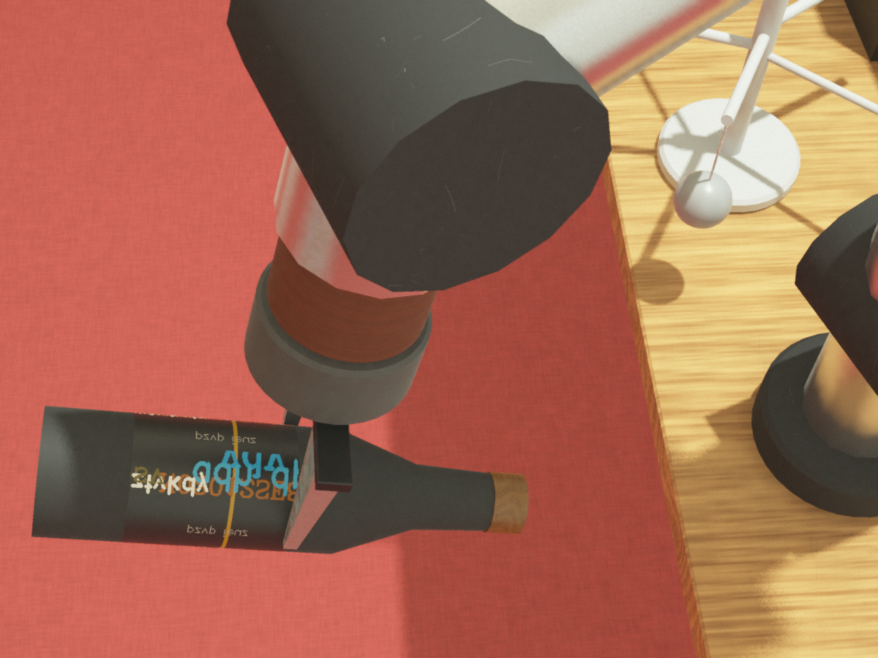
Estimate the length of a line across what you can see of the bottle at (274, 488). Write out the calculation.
Real size ≈ 23.1 cm
Edges: (37, 471), (528, 508)
Apparent size = √((528 - 37)² + (508 - 471)²) = 492 px
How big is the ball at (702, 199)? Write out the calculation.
Real size ≈ 3.9 cm
Edges: (673, 199), (732, 199)
Apparent size = 732 - 673 = 59 px
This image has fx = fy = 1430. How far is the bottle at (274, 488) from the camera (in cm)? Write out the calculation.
Depth = focal length × real size / apparent size = 1430 × 23.1 / 492 = 67.1 cm
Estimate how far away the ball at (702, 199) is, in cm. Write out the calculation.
Depth = focal length × real size / apparent size = 1430 × 3.9 / 59 = 94.5 cm
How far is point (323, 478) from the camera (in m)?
0.566
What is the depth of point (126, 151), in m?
2.049
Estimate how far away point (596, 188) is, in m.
2.044
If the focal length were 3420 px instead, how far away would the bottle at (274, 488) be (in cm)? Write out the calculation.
Depth = focal length × real size / apparent size = 3420 × 23.1 / 492 = 160.6 cm
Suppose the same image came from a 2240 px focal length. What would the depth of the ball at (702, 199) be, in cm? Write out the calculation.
Depth = focal length × real size / apparent size = 2240 × 3.9 / 59 = 148.1 cm
